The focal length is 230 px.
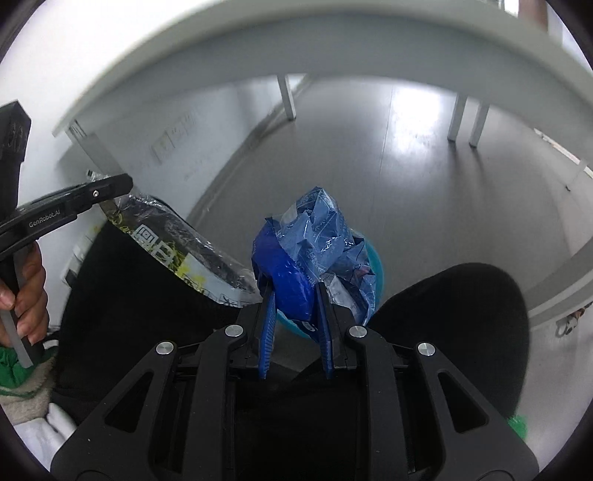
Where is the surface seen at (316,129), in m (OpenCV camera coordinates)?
(0.127, -0.617, 1.227)

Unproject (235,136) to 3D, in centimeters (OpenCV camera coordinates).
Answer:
(-30.8, -51.7, 108.9)

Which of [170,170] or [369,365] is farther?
[170,170]

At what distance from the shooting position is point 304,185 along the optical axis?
3.220ft

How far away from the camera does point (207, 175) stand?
3.232 ft

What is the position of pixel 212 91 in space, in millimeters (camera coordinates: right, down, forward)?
(-372, -646, 832)

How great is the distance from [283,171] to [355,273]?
38.45 inches

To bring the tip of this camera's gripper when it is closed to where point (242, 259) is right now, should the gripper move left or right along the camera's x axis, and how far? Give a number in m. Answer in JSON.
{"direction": "left", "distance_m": 0.192}

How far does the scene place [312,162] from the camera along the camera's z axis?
1059mm

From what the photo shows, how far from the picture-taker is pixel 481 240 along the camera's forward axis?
66.8 centimetres

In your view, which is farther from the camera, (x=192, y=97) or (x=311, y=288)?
(x=192, y=97)

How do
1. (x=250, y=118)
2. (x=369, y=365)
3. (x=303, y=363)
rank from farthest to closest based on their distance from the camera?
(x=250, y=118), (x=303, y=363), (x=369, y=365)

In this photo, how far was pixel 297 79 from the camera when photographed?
5.059 feet

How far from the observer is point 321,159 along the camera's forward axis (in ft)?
3.484

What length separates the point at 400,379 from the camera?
0.209 feet

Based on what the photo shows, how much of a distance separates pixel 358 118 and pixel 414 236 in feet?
2.889

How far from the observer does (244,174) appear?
43.24 inches

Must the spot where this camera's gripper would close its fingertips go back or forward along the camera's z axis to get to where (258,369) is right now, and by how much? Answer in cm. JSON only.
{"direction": "back", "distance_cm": 6.4}

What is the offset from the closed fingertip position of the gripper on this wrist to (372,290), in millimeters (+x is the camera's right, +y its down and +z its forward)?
(52, 1, 15)

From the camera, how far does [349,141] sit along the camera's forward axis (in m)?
1.114

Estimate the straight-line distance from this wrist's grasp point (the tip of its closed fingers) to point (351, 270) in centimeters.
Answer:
4.1

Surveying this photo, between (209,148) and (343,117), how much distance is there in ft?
2.727

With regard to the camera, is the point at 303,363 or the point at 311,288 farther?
the point at 303,363

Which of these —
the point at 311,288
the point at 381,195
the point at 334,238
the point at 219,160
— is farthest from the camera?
the point at 219,160

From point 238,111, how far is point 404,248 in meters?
1.019

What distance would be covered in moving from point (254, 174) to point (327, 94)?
3.289 feet

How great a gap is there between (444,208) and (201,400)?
3.242 ft
